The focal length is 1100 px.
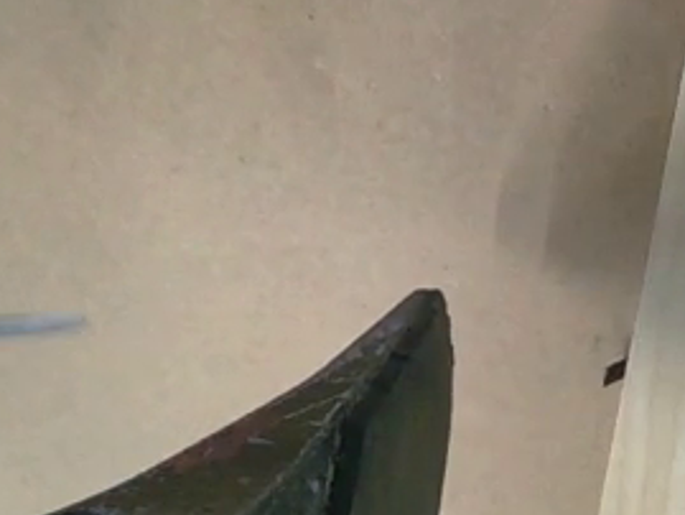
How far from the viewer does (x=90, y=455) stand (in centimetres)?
27.5

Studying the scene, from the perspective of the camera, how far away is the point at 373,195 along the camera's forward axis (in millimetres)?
181

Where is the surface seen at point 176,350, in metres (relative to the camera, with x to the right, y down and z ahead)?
(-0.030, 0.017, 0.230)

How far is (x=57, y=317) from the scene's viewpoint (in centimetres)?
24.1

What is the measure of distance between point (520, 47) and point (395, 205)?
0.039 metres

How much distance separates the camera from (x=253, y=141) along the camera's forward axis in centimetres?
18.6

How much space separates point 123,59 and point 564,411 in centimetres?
9.2

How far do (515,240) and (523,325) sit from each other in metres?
0.017

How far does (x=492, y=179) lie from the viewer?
0.546ft

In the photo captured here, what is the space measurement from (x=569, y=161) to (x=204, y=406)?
10.8 centimetres

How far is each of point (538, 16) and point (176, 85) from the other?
0.065 meters

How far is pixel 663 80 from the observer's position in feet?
0.461

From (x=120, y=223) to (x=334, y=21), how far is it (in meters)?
0.066

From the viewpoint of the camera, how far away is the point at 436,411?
0.131 metres

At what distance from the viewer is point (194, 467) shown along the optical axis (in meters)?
0.093

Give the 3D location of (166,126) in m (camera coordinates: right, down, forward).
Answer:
(-0.027, -0.022, 0.191)

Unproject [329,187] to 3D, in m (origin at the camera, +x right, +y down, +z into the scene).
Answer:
(-0.001, -0.012, 0.185)

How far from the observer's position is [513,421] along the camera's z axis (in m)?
0.196
